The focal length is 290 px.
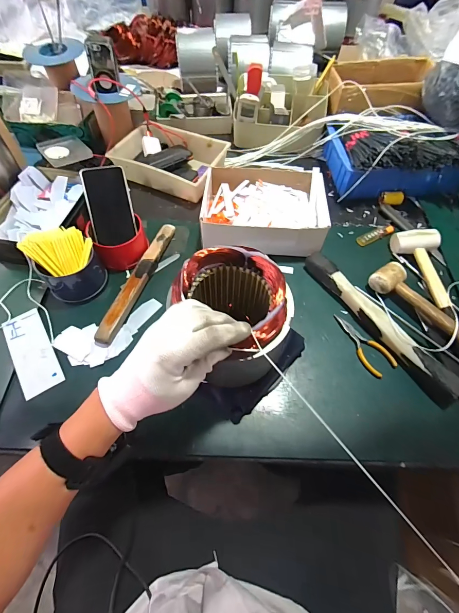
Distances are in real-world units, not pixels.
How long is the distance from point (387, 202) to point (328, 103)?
310 mm

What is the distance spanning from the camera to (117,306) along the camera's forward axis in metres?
0.500

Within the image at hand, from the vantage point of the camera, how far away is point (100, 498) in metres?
0.539

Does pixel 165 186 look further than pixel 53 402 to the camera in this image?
Yes

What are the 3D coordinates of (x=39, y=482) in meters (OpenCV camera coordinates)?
(-0.177, 0.164, 0.273)

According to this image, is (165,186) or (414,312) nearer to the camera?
(414,312)

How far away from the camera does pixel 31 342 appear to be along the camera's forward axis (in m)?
0.486

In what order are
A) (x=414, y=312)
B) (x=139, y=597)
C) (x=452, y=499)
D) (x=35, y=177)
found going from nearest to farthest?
(x=139, y=597), (x=414, y=312), (x=35, y=177), (x=452, y=499)

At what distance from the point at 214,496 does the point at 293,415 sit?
2.520 feet

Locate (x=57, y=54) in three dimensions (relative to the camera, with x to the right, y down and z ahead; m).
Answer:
(-0.461, -0.673, 0.784)

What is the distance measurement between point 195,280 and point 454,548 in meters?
0.871

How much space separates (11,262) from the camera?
590 mm

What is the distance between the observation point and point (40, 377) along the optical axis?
457mm

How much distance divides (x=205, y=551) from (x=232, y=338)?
0.397 meters

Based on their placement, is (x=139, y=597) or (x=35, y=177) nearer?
(x=139, y=597)

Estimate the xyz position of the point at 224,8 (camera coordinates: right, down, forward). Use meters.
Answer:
(-0.018, -1.115, 1.096)

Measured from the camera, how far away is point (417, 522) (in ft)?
2.418

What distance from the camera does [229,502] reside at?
3.228 feet

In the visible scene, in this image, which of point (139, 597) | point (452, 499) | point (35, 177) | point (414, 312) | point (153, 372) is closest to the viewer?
point (153, 372)

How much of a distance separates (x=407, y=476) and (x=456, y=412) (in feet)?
1.473

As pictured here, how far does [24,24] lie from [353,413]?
150.4cm

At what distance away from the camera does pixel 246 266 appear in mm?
391

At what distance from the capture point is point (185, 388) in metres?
0.293
